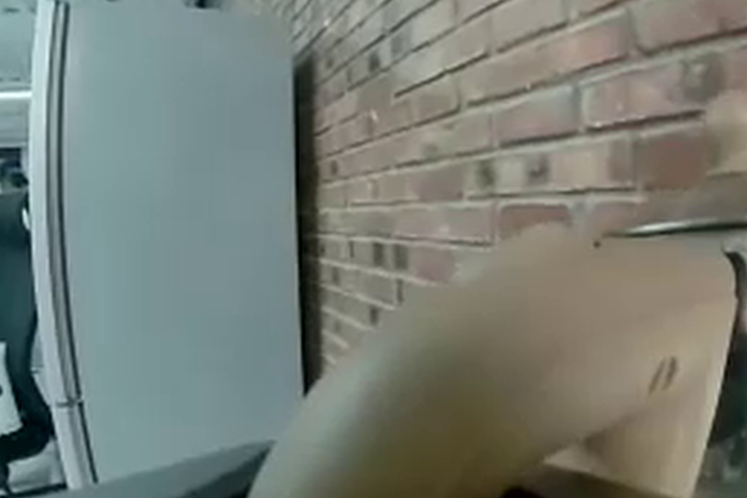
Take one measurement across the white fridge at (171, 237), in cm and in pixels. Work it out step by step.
Physical size ~ 53.7 cm
Edges: (32, 242), (296, 233)
Size in pixels = sqrt((296 - 32)**2 + (242 - 233)**2) = 264 px
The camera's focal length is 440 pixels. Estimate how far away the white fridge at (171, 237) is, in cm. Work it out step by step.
Distance from the camera = focal length * physical size / size in pixels = 440 * 53.7 / 264 = 89.5 cm
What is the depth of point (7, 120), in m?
3.69
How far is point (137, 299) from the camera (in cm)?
81.9
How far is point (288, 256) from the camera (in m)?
0.96
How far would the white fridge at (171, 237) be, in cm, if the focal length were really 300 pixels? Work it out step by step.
Distance from the camera = focal length * physical size / size in pixels = 300 * 53.7 / 264 = 61.0 cm
